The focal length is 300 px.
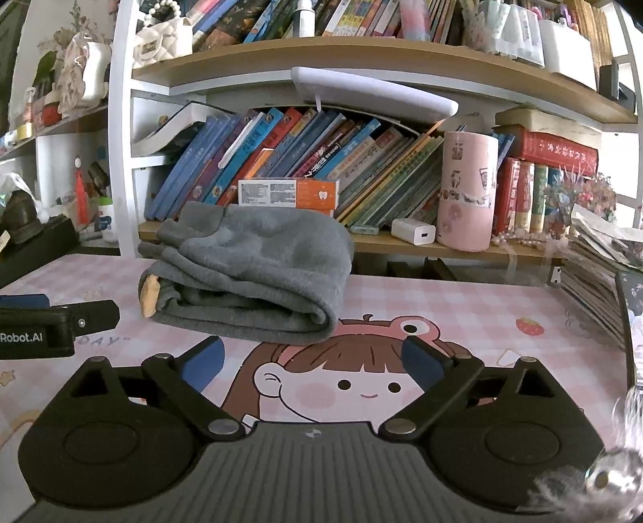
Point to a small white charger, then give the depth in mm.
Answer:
[414, 231], 393 mm

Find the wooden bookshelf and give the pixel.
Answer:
(362,241)

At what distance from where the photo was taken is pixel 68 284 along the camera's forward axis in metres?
0.352

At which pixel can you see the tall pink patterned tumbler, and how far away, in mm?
[466,193], 352 mm

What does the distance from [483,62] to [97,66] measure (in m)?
0.654

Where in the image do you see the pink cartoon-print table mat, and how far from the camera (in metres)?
(462,306), 0.317 metres

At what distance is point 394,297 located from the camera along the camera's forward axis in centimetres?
34.2

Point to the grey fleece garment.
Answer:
(249, 278)

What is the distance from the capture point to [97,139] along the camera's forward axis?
71.5 centimetres

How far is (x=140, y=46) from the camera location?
0.347 m

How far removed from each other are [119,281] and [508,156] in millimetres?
673

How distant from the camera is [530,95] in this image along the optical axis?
353mm

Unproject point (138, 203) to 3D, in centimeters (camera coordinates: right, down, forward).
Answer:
(-32.3, -12.0, 48.7)

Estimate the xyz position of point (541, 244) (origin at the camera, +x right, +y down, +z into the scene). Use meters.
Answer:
(0.382, -0.039, 0.389)

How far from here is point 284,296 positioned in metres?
0.243

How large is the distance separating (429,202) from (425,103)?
0.169 m

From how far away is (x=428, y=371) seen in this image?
0.096m

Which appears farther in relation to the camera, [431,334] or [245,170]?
[245,170]

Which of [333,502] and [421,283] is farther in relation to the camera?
[421,283]

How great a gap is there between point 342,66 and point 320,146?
0.151 metres

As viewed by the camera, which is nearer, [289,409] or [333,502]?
[333,502]

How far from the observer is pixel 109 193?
2.012ft
